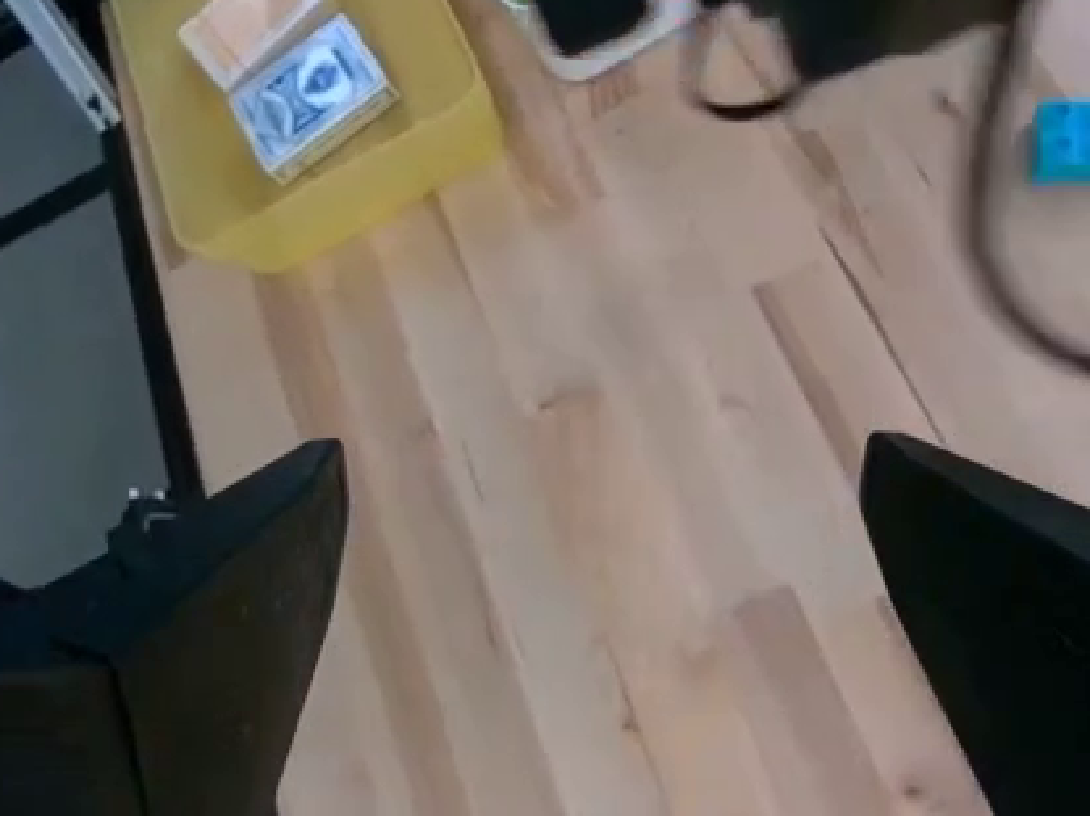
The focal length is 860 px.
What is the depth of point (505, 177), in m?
0.484
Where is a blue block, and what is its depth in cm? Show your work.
Position in the image: (1078, 124)
Edges: (1076, 101), (1076, 182)
Size in the image = 182 - 101 = 81 px
Real size ≈ 3.7 cm
Distance from the camera = focal length × real size / size in the image = 860 × 3.7 / 81 = 39.3 cm
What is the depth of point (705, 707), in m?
0.379
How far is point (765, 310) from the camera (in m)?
0.421
